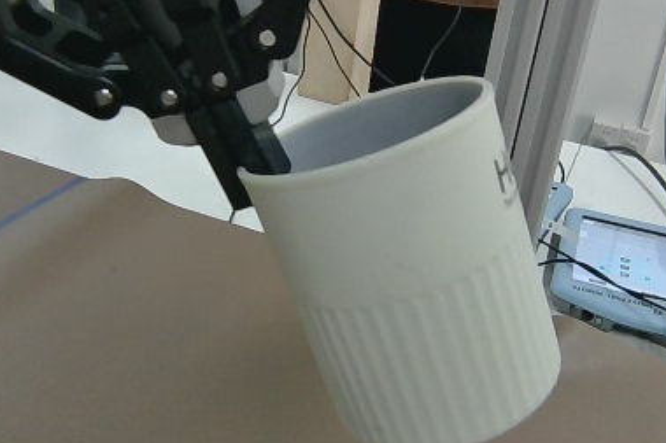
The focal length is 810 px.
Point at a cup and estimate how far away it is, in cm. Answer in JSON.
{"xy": [393, 219], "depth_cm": 21.2}
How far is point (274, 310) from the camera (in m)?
0.62
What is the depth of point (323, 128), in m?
0.28
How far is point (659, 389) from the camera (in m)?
0.59
